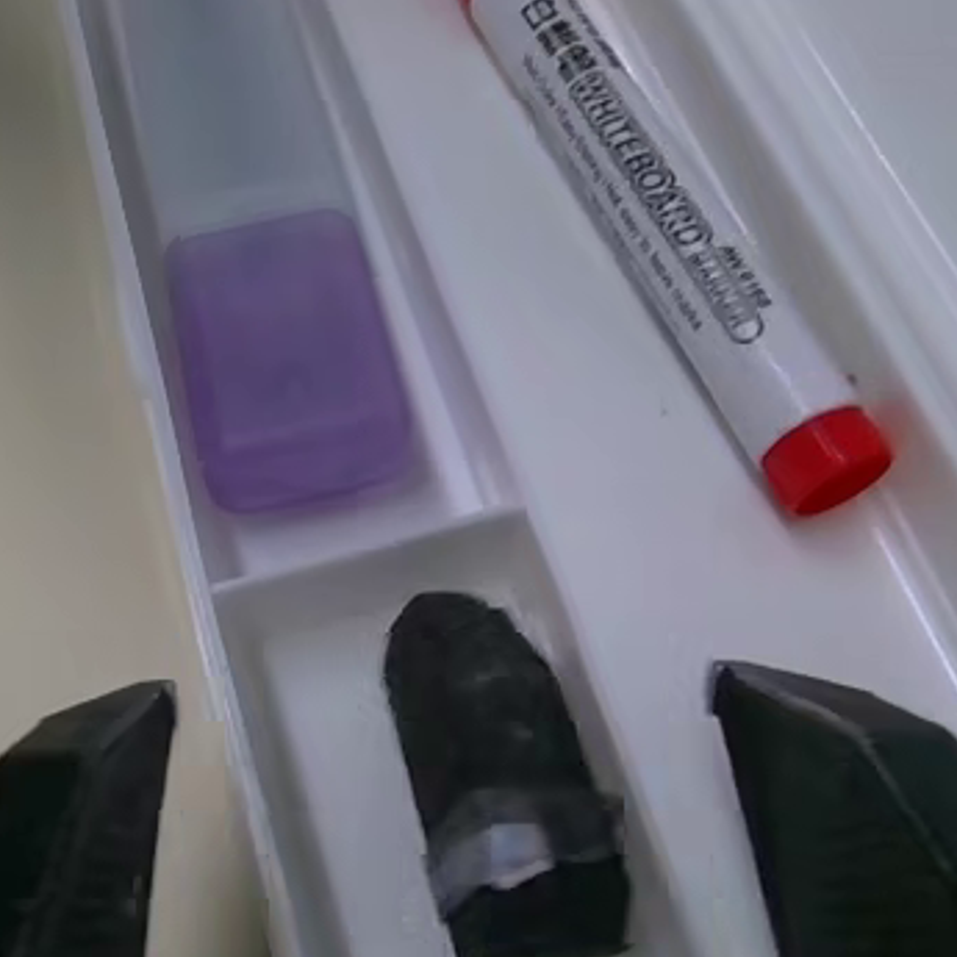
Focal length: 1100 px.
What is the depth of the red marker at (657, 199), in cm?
14.2
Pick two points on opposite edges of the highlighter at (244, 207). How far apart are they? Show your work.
Actual span ≈ 2.7 cm
Edge pixels: (158, 228), (345, 184)
Span in the image = sqrt((345 - 158)^2 + (228 - 184)^2) = 192 px
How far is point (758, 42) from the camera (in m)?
0.150
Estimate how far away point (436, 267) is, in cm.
15.2
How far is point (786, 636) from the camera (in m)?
0.129
